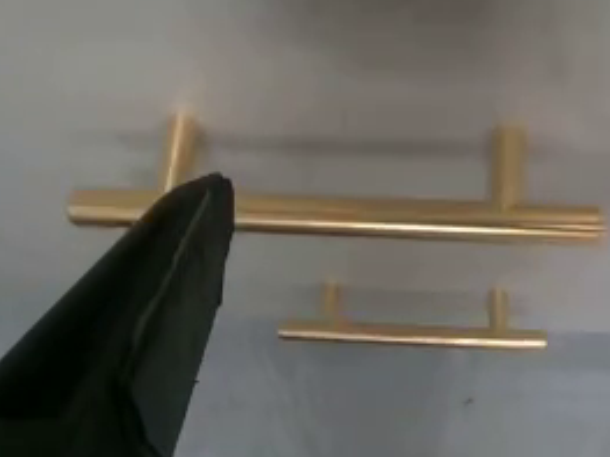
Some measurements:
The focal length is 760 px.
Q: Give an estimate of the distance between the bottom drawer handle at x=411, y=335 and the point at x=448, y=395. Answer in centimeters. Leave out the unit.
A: 19.3
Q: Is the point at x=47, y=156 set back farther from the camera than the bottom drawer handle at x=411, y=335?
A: No
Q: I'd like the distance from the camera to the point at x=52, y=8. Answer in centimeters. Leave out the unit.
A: 18.6
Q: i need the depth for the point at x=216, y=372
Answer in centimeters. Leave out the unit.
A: 63.0
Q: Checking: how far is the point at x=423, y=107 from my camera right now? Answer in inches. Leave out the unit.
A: 8.2
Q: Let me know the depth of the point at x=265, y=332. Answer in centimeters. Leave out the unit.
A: 63.0
